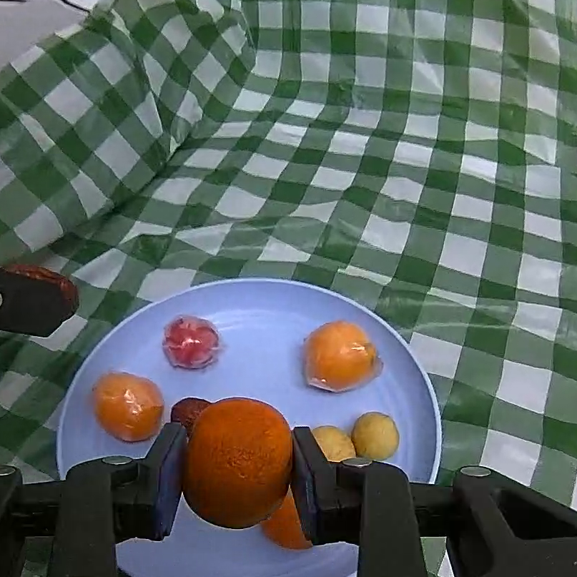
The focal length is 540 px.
> To slide the wrapped red fruit near x=191, y=339 until it touches the wrapped orange fruit near x=340, y=361, which way, left or right, must the wrapped red fruit near x=191, y=339 be pushed as seen in the image? Return JSON.
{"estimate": "right"}
> If the image were rotated 180 degrees, which side of the wrapped orange fruit near x=340, y=361 would the wrapped red fruit near x=191, y=339 be on, right or left? Return JSON.
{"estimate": "right"}
